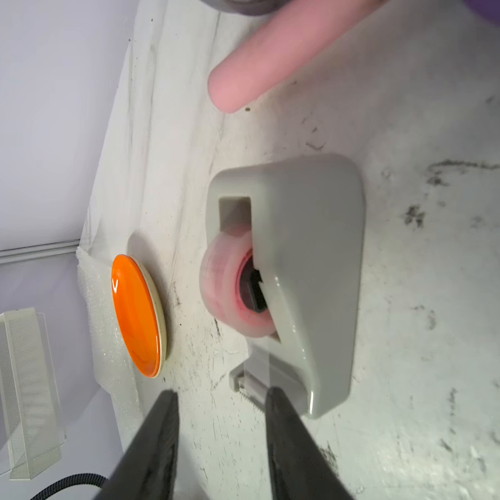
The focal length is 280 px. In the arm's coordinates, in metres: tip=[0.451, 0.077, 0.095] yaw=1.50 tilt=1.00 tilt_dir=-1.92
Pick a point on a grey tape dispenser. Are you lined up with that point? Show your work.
Grey tape dispenser: pixel (308, 260)
Going straight down, the gripper lands at: (324, 352)
Error right in the picture ≈ -0.005 m
Error up in the picture ≈ 0.041 m
Picture right, in the arm's axes = (cos(yaw), sin(yaw)) = (cos(1.50), sin(1.50)) = (0.071, 0.997)
Picture up, in the arm's axes = (-sin(yaw), cos(yaw)) = (-0.997, 0.071)
Move = error right × picture right + error up × picture up = -0.005 × (0.071, 0.997) + 0.041 × (-0.997, 0.071) = (-0.041, -0.002) m
Goal = tip + move = (0.451, 0.077) + (-0.041, -0.002) = (0.410, 0.075) m
Distance to move = √((-0.041)² + (-0.002)²) = 0.041 m
Lined up (within 0.02 m)? 0.041 ≥ 0.02, so no
